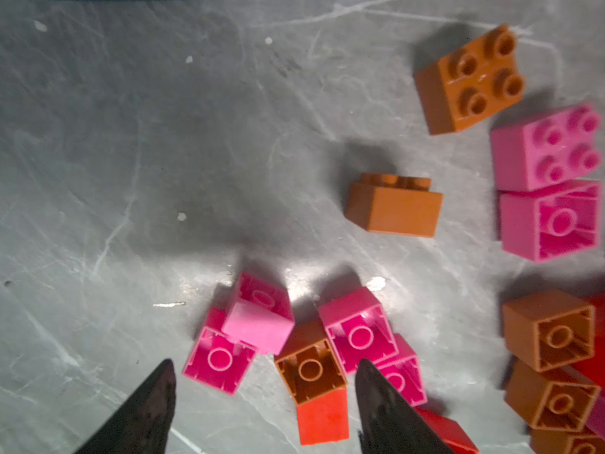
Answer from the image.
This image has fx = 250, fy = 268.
To slide the pink brick @ [219, 360] until it touches the brown brick @ [310, 369], which way, right or left, must the pink brick @ [219, 360] be pushed as seen in the image?
[1] right
[2] left

[1]

A vertical partition drawn in the image halfway between the pink brick @ [219, 360] and the brown brick @ [310, 369] splits the picture in two. Which part holds the brown brick @ [310, 369]: left or right?
[1] right
[2] left

[1]

